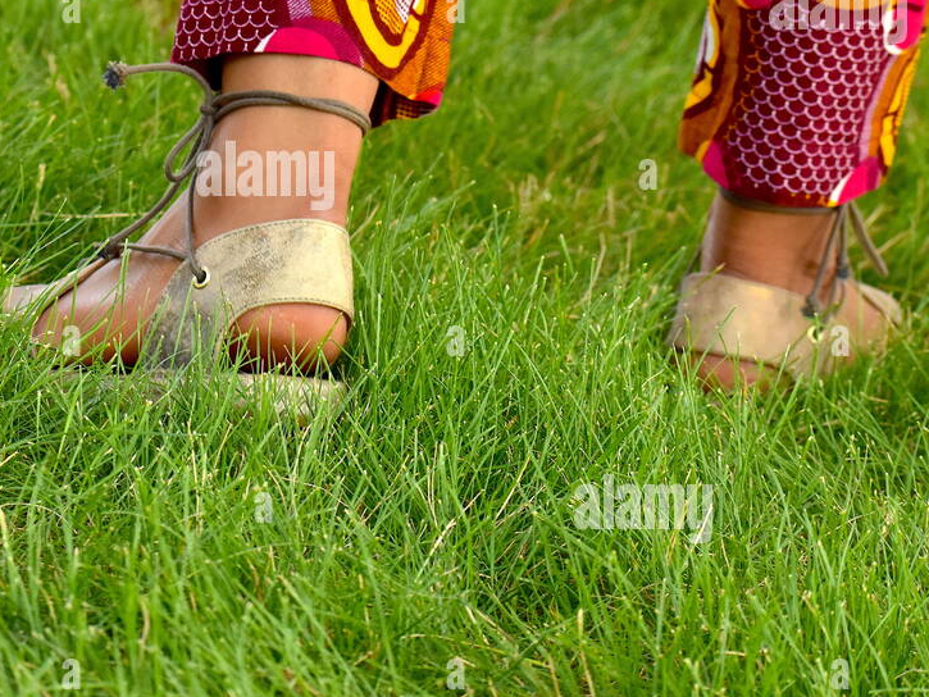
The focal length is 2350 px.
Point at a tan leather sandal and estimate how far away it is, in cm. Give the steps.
Position in the image: (222, 262)
Opposite edges: (196, 72), (242, 399)
Size in pixels = √((242 − 196)² + (399 − 72)²) = 330 px
Physical size ≈ 17.0 cm
Depth = focal length × physical size / size in pixels = 2350 × 17.0 / 330 = 121.1 cm
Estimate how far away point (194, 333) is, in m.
1.211
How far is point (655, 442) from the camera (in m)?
1.214
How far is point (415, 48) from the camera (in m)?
1.220
